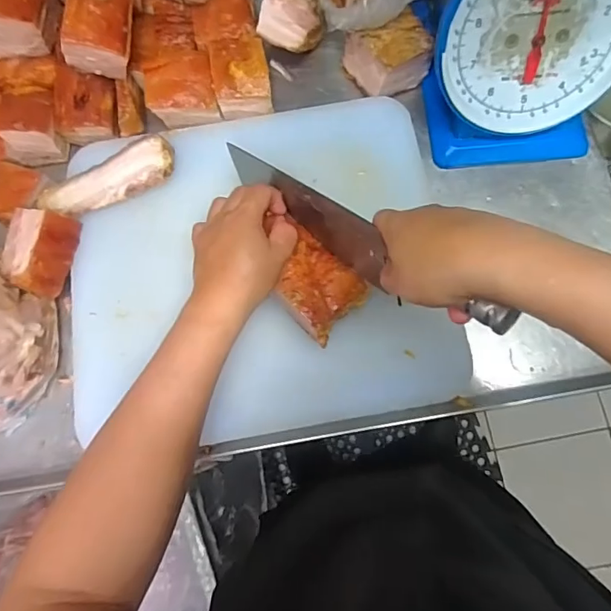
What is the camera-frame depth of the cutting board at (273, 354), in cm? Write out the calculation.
Edge pixels: (72, 339), (467, 339)
Physical size parallel to the image plane ≈ 42.8 cm
Size in pixels = 467 - 72 = 395 px
Focal length ≈ 480 px
Distance = focal length * physical size / size in pixels = 480 * 42.8 / 395 = 52.0 cm
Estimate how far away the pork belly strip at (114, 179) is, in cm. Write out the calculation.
Edge pixels: (41, 208), (164, 139)
Physical size parallel to the image plane ≈ 15.3 cm
Size in pixels = sqrt((164 - 41)^2 + (208 - 139)^2) = 141 px
Distance = focal length * physical size / size in pixels = 480 * 15.3 / 141 = 52.1 cm
